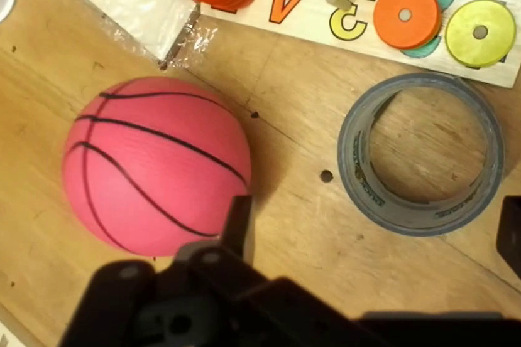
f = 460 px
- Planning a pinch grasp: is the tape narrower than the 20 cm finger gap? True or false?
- True
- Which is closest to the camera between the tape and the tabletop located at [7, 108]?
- The closer one is the tape.
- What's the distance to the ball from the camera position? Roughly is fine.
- Close to 26 cm.
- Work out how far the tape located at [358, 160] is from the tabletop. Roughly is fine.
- The distance is about 36 cm.
